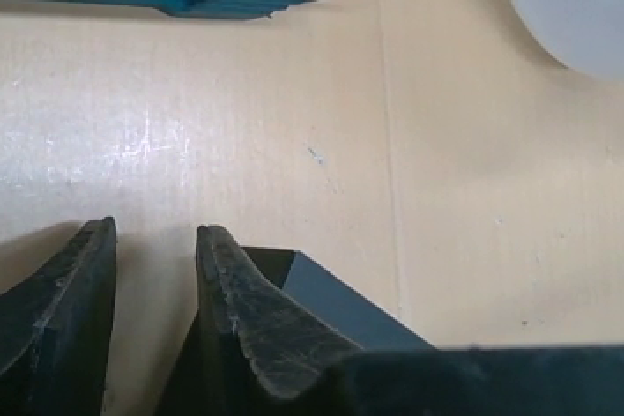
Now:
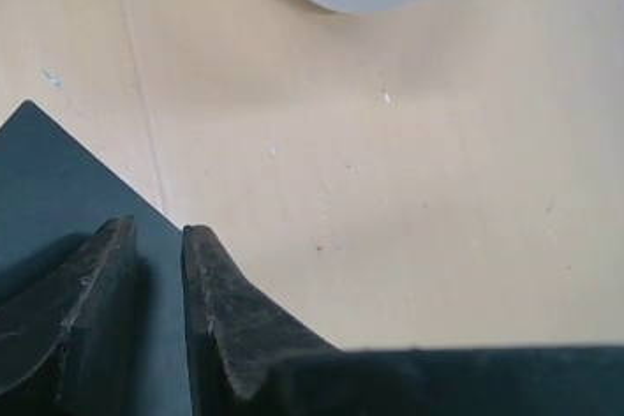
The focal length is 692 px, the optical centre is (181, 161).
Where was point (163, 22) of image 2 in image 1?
[416, 88]
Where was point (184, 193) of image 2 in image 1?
[414, 269]
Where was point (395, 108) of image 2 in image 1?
[616, 169]
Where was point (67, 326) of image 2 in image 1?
on the gripper
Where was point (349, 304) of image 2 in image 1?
hidden
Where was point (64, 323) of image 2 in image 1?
on the gripper
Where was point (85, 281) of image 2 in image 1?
on the gripper
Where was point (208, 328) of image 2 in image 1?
on the gripper
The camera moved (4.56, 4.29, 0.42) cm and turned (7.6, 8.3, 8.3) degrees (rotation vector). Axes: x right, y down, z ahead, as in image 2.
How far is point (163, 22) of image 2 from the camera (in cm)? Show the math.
In image 1: (416, 88)
Lens distortion: small
Corrected for the turn = (416, 88) rotated by (-7.6, -8.3, -8.3) degrees = (302, 156)
Shift in x = 302 - 163 = 139 px
Pixels from centre = 302 - 181 = 121 px
Depth = (focal length · move right - pixels from centre · move ahead) / shift = (692 · 4.56 - 121 · 0.42) / 139 = (3155.52 - 50.82) / 139 = 3104.7 / 139 = 22.3 cm
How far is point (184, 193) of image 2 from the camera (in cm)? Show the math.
In image 1: (414, 269)
Lens distortion: small
Corrected for the turn = (414, 269) rotated by (-7.6, -8.3, -8.3) degrees = (331, 332)
Shift in x = 331 - 184 = 147 px
Pixels from centre = 331 - 181 = 150 px
Depth = (focal length · move right - pixels from centre · move ahead) / shift = (692 · 4.56 - 150 · 0.42) / 147 = (3155.52 - 63) / 147 = 3092.52 / 147 = 21.0 cm
